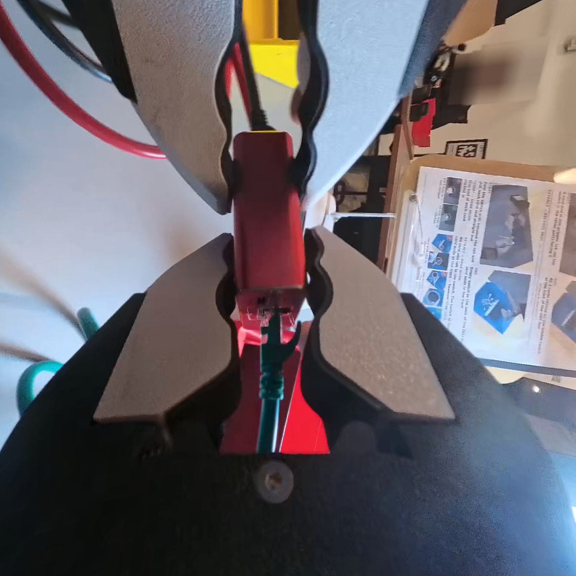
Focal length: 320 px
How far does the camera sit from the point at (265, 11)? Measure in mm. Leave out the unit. 316
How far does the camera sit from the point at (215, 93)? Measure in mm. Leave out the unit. 80
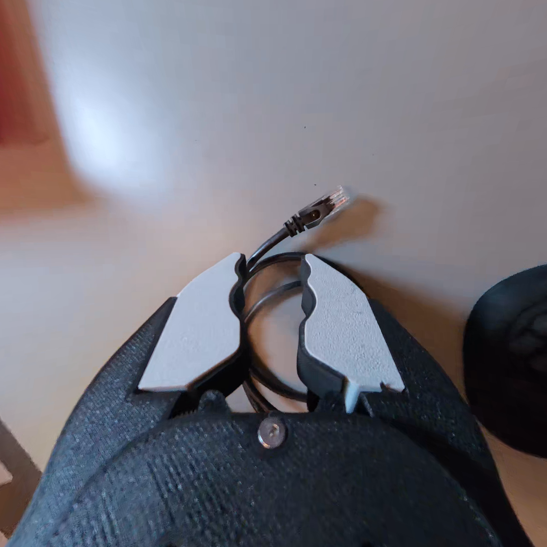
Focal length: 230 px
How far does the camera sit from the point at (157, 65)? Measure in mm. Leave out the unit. 146
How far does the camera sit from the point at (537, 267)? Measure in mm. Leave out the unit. 136
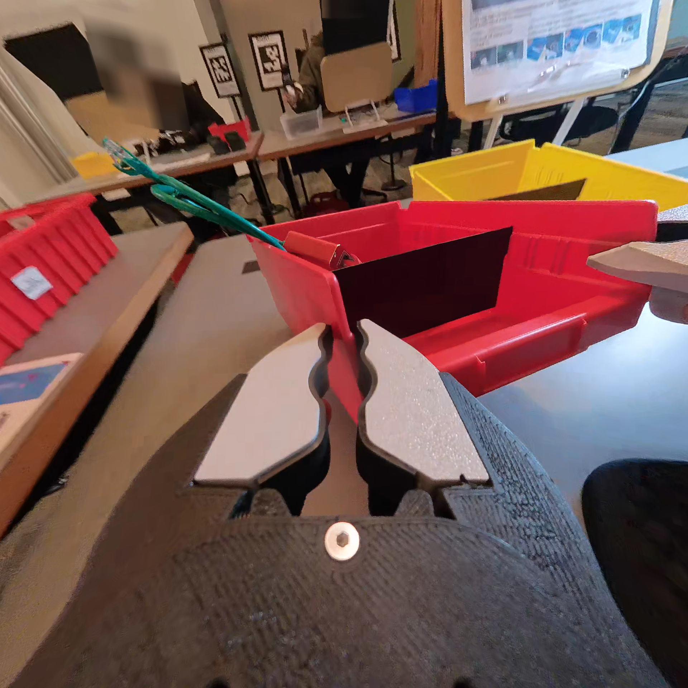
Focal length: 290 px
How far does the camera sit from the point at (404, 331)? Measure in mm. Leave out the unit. 242
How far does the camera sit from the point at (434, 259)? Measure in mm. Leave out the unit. 219
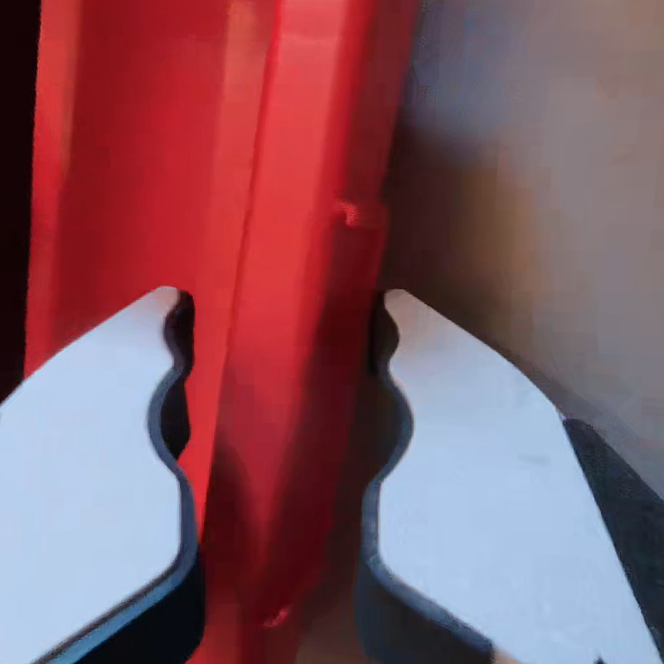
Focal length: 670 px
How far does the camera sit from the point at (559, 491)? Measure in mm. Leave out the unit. 84
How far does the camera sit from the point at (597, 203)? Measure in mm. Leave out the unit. 139
